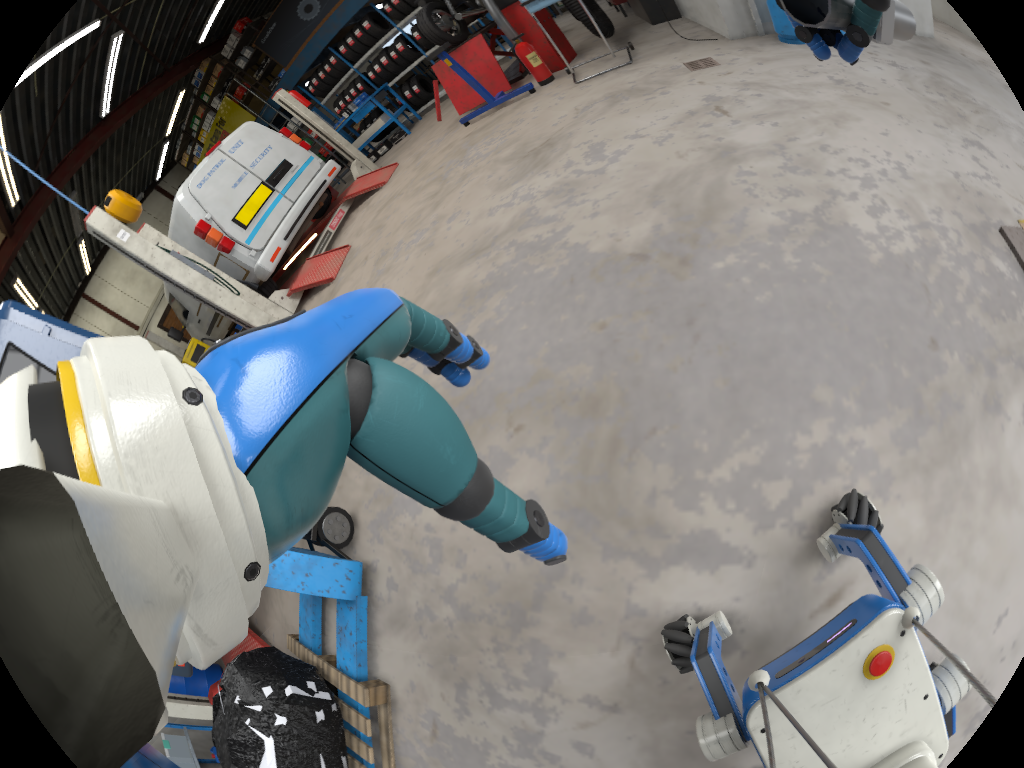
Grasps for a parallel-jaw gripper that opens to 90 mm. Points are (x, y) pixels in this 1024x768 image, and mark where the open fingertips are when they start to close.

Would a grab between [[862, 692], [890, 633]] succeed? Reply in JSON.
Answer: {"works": true}

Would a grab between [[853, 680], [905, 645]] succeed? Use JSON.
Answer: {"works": false, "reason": "blocked"}

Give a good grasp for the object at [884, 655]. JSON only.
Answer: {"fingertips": [[868, 692], [891, 633]]}

